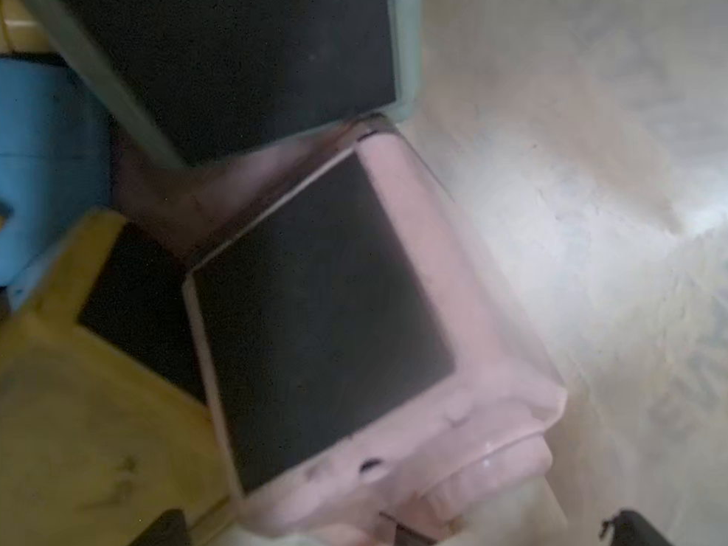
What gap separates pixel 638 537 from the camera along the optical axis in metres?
0.083

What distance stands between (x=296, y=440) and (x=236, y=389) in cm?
1.7

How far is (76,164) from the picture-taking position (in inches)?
4.88

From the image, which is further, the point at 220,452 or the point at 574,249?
the point at 574,249

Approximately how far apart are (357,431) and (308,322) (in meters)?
0.020

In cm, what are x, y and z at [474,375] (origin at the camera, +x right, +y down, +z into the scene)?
(1.7, 1.4, 7.5)

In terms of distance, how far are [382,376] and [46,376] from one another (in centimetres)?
5.6

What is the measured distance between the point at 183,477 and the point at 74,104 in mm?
84

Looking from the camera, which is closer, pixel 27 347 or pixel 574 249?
pixel 27 347

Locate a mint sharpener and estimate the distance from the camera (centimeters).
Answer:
[215,13], 7.8 centimeters

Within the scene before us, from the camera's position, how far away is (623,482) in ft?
0.436

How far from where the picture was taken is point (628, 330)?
14.5 centimetres

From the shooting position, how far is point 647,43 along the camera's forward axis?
0.259 ft

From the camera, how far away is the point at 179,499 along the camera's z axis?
0.343ft

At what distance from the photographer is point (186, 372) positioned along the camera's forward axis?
101 millimetres

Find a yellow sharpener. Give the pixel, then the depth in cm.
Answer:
(1, 450), 9.1 cm

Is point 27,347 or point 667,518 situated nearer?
point 27,347

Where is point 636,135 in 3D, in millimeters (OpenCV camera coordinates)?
(57, -27, 98)

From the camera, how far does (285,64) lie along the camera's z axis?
0.290 feet

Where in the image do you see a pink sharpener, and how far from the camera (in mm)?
(330, 322), 88 mm

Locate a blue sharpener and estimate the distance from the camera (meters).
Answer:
[17, 137], 0.116 meters
